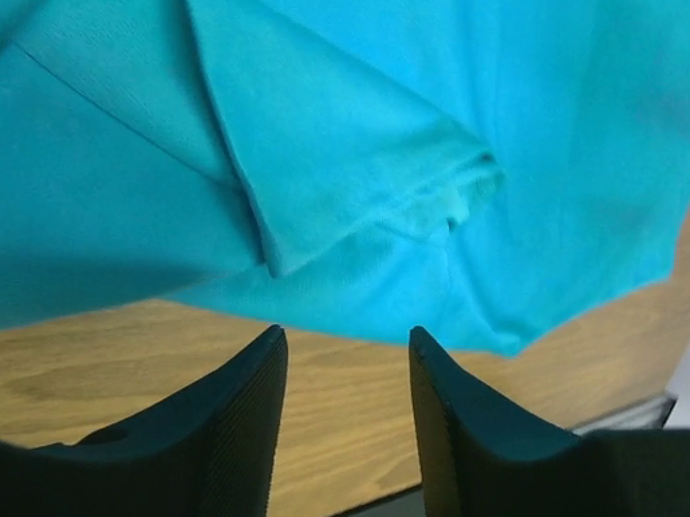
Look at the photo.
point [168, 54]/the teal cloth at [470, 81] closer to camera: point [168, 54]
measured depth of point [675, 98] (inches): 14
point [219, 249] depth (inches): 7
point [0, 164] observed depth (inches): 5
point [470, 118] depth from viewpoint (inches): 9
